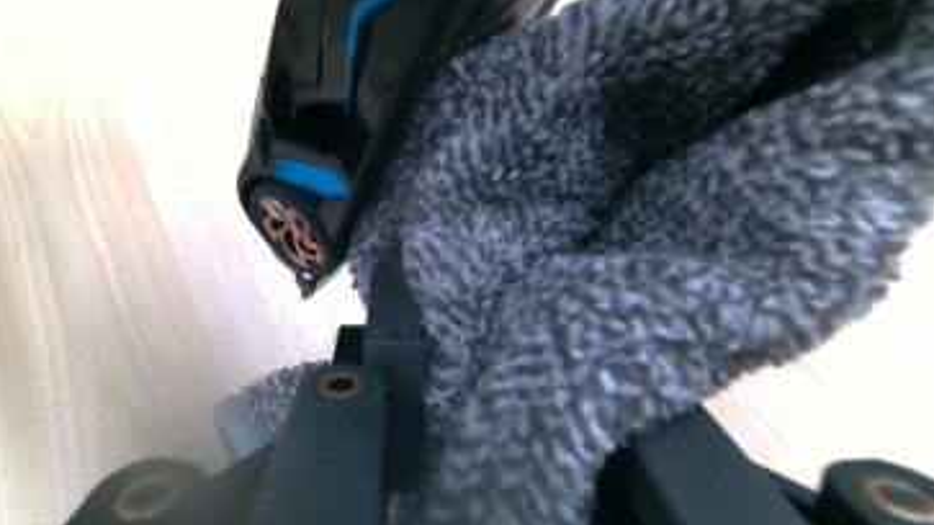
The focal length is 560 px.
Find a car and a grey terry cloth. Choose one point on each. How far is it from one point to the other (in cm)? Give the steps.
Car: pixel (330, 111), depth ≈ 8.5 cm
Grey terry cloth: pixel (714, 235), depth ≈ 6.8 cm
Offset in the image plane ≈ 5.3 cm
Depth offset = 8.5 − 6.8 = 1.7 cm
Total distance = √(offset in the image plane² + depth offset²) = √(5.3² + 1.7²) = 5.6 cm
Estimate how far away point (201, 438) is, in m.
0.184
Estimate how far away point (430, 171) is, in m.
0.085
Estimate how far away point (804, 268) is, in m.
0.061
